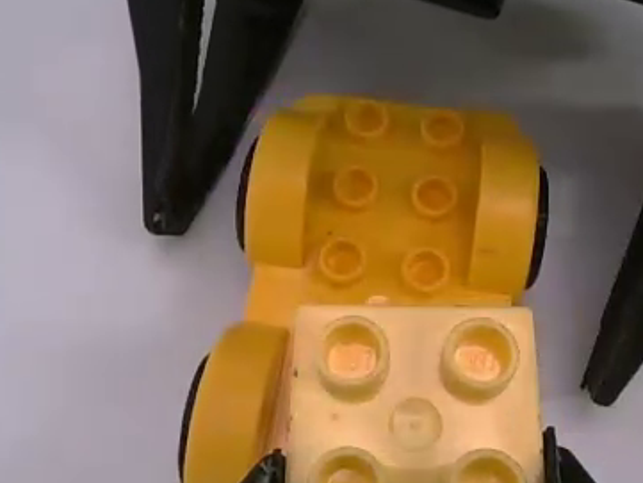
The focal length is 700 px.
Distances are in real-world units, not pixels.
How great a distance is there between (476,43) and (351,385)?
12.5cm

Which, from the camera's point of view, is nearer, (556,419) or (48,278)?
(556,419)

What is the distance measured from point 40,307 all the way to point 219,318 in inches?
1.59

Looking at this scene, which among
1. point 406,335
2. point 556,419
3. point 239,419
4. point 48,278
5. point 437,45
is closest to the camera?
point 406,335

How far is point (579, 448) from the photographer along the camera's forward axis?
5.52 inches

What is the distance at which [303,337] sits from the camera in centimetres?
9.6

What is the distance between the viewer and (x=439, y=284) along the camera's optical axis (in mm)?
128

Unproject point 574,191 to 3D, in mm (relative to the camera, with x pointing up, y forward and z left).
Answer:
(12, 164, -62)

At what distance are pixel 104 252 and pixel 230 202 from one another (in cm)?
3.1

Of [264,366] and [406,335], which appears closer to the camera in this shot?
[406,335]

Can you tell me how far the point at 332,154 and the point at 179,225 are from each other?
4.1 cm

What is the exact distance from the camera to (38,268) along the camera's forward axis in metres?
0.165

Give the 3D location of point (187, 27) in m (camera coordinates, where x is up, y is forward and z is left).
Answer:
(0.041, 0.137, 0.025)

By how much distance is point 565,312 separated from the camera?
0.499 feet

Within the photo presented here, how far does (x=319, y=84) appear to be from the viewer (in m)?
0.181

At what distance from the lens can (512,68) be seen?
0.180m

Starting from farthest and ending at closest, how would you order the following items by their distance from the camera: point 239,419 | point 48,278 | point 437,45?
point 437,45 > point 48,278 > point 239,419

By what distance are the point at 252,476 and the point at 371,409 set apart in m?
0.017

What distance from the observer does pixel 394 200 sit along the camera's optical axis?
137 mm

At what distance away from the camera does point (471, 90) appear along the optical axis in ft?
0.583

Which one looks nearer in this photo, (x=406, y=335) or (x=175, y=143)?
(x=406, y=335)

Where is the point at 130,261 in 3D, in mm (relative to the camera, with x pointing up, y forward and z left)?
(-4, 164, 43)

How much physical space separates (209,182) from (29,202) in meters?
0.044
